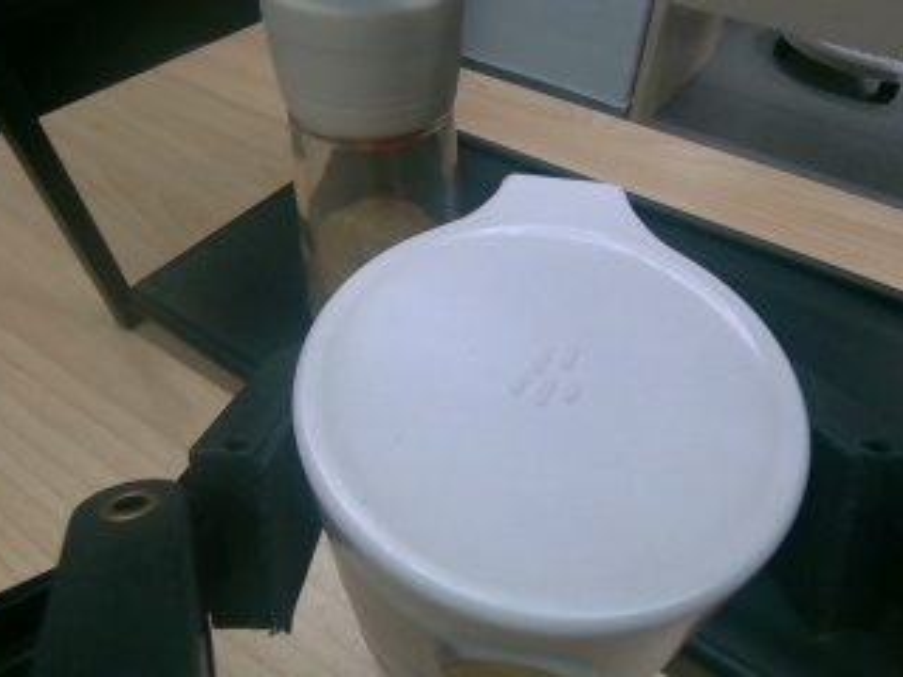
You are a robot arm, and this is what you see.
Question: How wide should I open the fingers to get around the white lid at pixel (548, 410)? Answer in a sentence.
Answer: Edge to edge, the white lid at pixel (548, 410) spans 6.3cm.

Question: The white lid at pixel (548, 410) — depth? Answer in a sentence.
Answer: From the lens, the white lid at pixel (548, 410) is about 7.4cm away.

